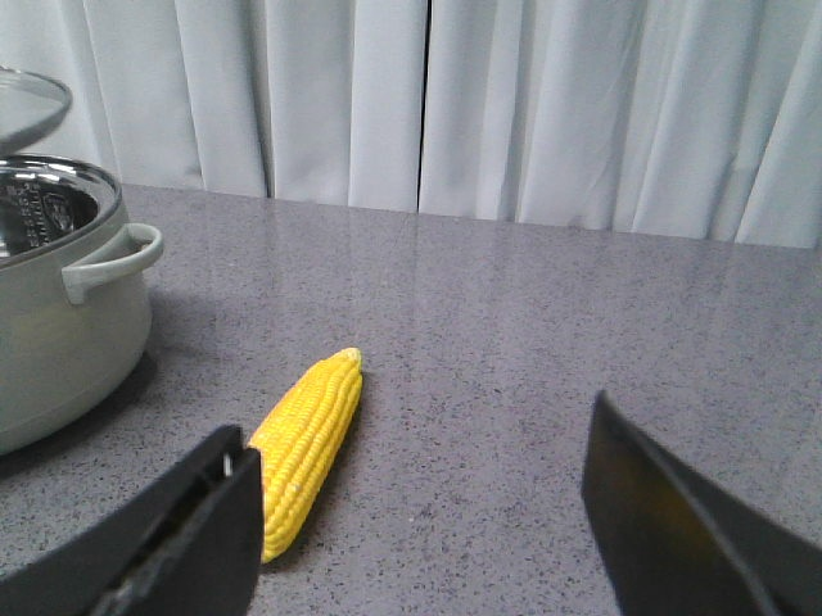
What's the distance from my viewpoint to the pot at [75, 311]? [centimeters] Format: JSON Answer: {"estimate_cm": 38.2}
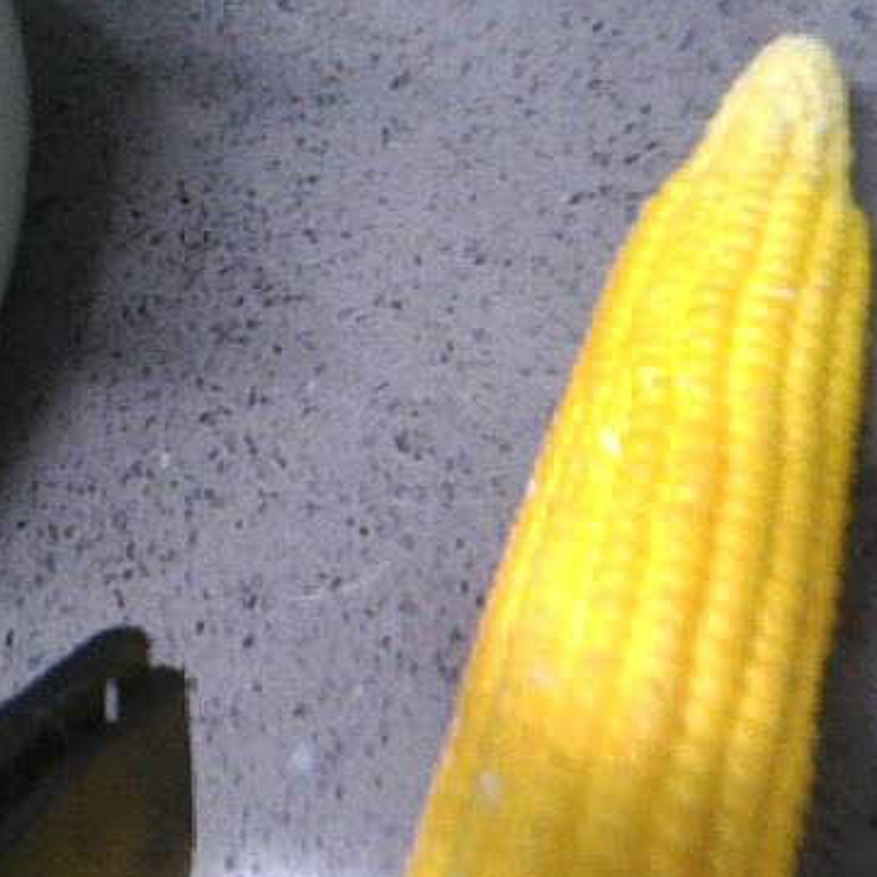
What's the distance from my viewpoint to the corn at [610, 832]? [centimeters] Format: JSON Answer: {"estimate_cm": 15.2}
